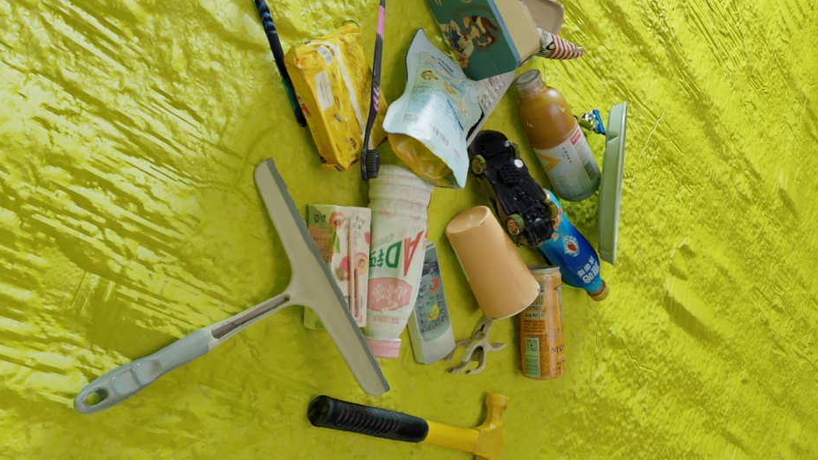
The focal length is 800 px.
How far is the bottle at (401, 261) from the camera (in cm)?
83.4
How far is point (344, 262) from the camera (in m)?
0.769
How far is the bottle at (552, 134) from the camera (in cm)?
105.8
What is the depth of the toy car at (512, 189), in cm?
97.5
